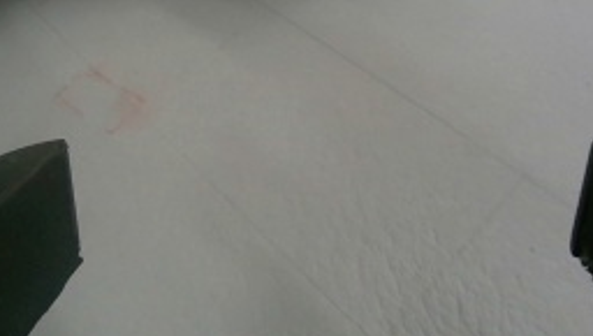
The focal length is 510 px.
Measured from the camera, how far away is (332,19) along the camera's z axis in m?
0.264

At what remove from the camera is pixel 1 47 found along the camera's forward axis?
0.270m

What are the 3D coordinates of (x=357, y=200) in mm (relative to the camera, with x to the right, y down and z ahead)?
(25, 13, 212)

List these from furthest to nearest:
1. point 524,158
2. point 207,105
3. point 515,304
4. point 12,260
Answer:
point 207,105 > point 524,158 > point 515,304 > point 12,260

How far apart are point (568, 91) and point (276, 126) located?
13.5 centimetres

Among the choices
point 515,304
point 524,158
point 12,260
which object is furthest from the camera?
point 524,158

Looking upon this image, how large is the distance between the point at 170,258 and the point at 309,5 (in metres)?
0.153

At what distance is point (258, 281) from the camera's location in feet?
0.650

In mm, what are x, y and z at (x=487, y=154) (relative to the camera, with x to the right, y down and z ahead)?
(82, -6, 219)

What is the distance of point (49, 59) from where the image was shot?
26.3 centimetres

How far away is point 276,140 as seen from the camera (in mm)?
229

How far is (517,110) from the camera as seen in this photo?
229 mm

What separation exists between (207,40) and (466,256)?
6.46 inches

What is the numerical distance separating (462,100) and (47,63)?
0.213m

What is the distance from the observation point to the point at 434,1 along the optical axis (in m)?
0.266

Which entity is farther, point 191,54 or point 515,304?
point 191,54

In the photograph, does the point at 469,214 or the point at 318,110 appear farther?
the point at 318,110

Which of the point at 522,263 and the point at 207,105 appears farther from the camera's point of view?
the point at 207,105

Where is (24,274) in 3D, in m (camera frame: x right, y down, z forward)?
(-0.039, 0.015, 0.073)

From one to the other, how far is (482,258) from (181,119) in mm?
144

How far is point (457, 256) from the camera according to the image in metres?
0.198

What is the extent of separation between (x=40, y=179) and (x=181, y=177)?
5.78 inches

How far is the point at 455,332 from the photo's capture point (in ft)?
0.607
